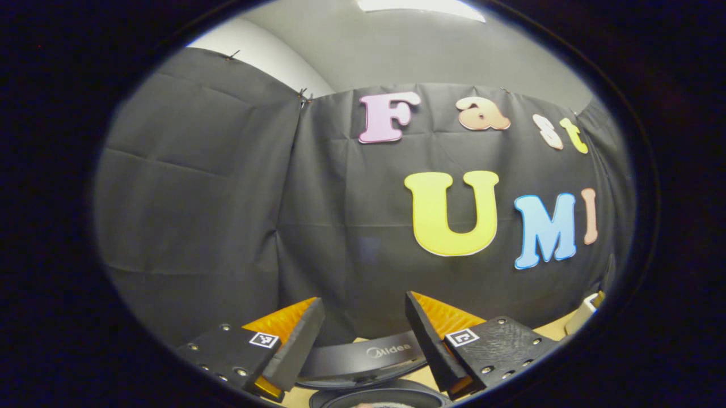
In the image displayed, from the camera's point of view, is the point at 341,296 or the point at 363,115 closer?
the point at 341,296

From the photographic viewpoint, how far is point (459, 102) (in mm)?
597

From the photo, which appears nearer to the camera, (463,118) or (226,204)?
(226,204)

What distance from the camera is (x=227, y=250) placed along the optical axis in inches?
19.05

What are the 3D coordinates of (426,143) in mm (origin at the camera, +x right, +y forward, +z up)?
(241, 624, 284)

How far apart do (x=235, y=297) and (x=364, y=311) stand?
1.623ft

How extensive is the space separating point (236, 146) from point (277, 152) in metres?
0.213

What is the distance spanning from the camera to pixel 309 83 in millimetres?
1518

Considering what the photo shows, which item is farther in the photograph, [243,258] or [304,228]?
[304,228]

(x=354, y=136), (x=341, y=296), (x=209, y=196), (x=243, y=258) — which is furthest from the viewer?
(x=354, y=136)

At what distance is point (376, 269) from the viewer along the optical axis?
602 millimetres

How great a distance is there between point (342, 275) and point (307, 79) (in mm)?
2186

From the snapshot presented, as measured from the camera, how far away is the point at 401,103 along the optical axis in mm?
682

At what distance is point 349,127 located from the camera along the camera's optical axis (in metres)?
0.734

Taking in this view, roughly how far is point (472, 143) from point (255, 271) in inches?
39.62

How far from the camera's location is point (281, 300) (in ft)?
2.103

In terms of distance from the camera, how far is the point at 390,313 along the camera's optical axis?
1.854 feet

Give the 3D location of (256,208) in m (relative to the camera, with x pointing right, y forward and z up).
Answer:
(-0.422, 0.624, 0.002)

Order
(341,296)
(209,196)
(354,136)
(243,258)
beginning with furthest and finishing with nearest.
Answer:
1. (354,136)
2. (341,296)
3. (243,258)
4. (209,196)

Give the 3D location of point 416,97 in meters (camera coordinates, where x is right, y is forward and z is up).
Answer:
(0.244, 0.669, 0.592)

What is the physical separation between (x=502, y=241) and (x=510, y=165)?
1.070 feet

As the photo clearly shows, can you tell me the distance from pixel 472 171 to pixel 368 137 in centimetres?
43.8

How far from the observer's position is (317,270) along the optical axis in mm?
653
